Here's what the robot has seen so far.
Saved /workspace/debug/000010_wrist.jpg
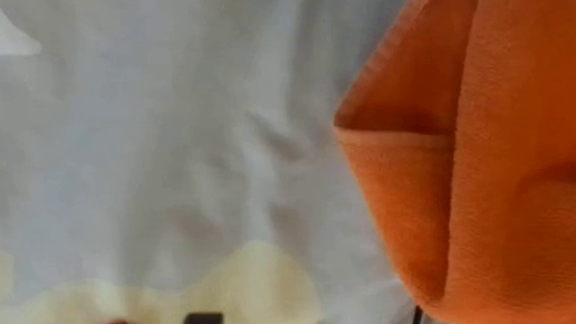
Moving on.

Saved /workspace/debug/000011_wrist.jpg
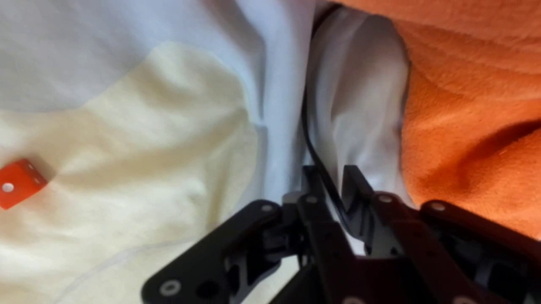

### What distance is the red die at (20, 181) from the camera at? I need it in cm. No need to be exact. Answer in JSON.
{"answer_cm": 13}

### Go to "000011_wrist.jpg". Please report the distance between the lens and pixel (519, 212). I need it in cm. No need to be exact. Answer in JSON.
{"answer_cm": 19}

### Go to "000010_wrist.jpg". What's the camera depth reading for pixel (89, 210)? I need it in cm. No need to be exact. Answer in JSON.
{"answer_cm": 38}

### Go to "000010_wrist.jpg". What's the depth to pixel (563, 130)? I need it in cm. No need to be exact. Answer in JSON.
{"answer_cm": 35}

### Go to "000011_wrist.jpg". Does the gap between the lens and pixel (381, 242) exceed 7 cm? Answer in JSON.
{"answer": true}

